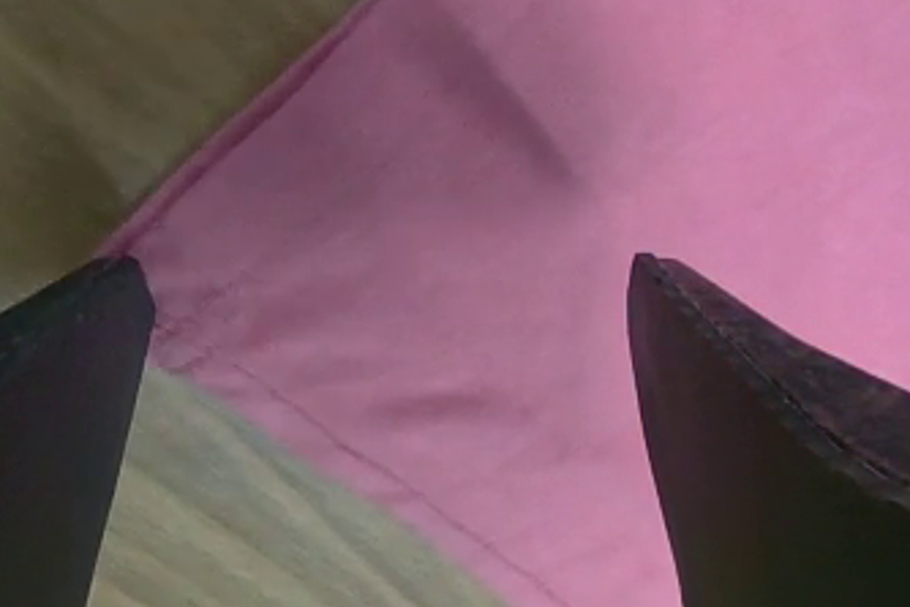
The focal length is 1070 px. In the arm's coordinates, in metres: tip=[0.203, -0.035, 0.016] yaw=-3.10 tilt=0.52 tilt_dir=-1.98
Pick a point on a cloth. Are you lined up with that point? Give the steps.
Cloth: pixel (870, 6)
Going straight down, the gripper lands at: (366, 236)
Error right in the image ≈ 0.080 m
Error up in the image ≈ 0.030 m
Image right, in the arm's axes = (cos(yaw), sin(yaw)) = (cos(-3.10), sin(-3.10)) = (-0.999, -0.042)
Image up, in the arm's axes = (-sin(yaw), cos(yaw)) = (0.042, -0.999)
Move = error right · image right + error up · image up = 0.080 · (-0.999, -0.042) + 0.030 · (0.042, -0.999) = (-0.079, -0.033) m
Target = tip + move = (0.203, -0.035) + (-0.079, -0.033) = (0.124, -0.068) m
Length of the move = √((-0.079)² + (-0.033)²) = 0.086 m
Lined up (within 0.02 m)? 0.086 ≥ 0.02, so no
